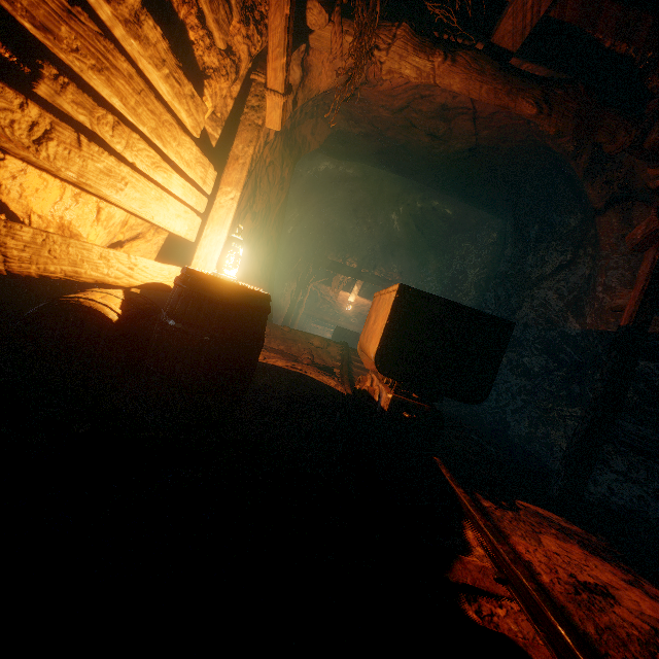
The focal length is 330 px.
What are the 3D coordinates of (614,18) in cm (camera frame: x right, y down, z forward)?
(236, -258, 273)

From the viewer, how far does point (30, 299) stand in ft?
7.57

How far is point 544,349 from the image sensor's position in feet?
18.1

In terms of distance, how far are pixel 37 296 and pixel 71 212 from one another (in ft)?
2.12

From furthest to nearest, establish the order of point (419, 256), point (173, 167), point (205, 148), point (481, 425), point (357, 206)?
point (419, 256) → point (357, 206) → point (481, 425) → point (205, 148) → point (173, 167)

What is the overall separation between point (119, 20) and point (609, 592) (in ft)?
12.9

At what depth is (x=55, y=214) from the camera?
2191 millimetres

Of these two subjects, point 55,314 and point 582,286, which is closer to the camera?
point 55,314

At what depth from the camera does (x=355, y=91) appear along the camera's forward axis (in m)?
5.05

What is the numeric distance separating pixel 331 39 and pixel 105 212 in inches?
108

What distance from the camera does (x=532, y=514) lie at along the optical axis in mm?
2684

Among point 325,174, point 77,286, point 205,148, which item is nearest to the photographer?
point 77,286

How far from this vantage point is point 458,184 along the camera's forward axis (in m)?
7.08

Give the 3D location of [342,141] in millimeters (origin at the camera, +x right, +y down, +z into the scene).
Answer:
(267, -3903, 6844)

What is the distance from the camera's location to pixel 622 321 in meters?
3.28

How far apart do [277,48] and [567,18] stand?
8.26 feet

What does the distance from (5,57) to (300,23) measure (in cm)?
273

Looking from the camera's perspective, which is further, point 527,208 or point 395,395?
point 527,208

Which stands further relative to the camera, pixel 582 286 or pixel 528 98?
pixel 582 286

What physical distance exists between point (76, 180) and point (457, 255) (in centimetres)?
949

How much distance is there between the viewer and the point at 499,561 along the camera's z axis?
5.93ft

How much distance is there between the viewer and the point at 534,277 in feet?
19.8

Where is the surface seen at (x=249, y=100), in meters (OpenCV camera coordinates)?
(-0.76, -2.19, 3.16)
